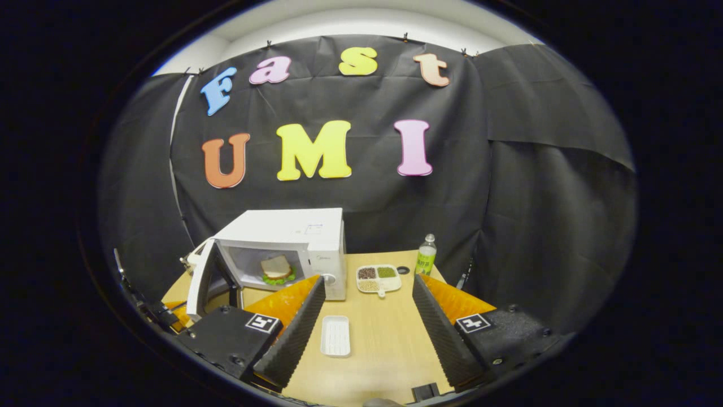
The depth of point (365,324) is 0.418 m.
Along the camera's viewing axis, point (253,144) is 0.715 m out.
In this image, the depth of point (371,287) is roughly 0.581 m.
